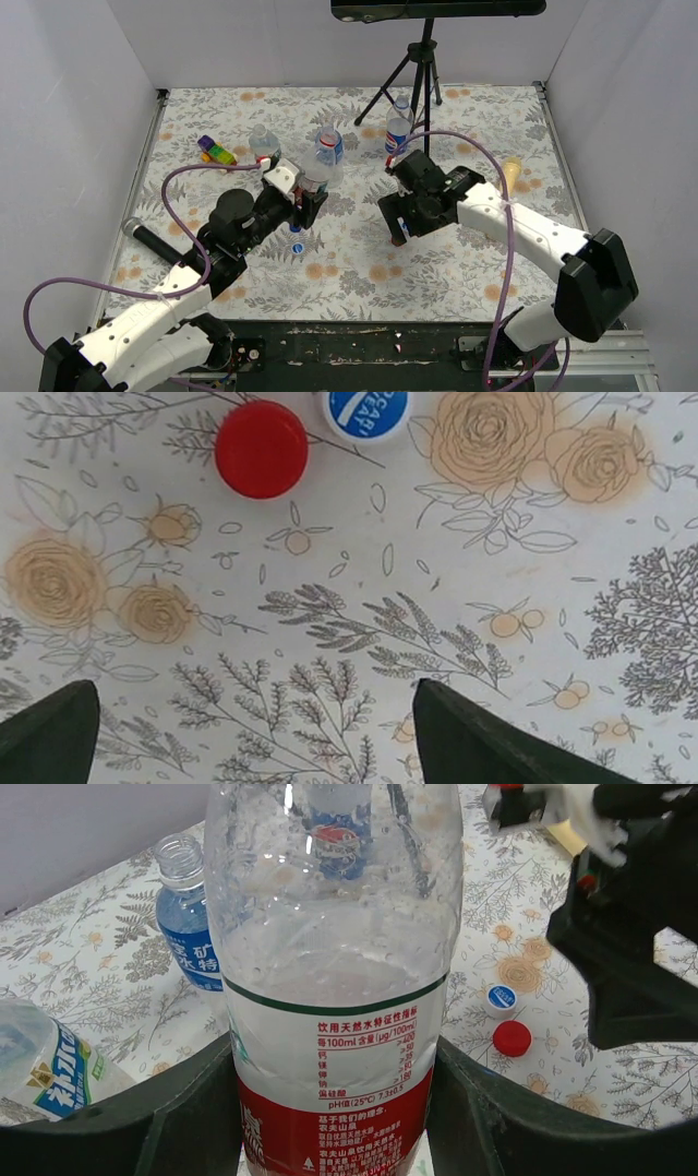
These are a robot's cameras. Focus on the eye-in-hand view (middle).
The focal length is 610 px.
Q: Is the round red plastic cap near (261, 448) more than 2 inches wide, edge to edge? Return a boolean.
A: false
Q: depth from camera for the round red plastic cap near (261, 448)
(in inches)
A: 8.1 inches
